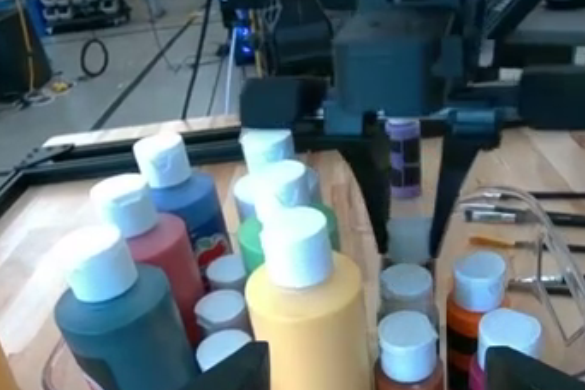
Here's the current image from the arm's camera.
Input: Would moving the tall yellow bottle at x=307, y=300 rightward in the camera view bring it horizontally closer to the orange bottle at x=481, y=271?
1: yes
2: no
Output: 1: yes
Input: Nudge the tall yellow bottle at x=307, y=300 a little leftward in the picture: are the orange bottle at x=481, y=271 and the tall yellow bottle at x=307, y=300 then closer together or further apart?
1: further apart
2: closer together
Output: 1: further apart
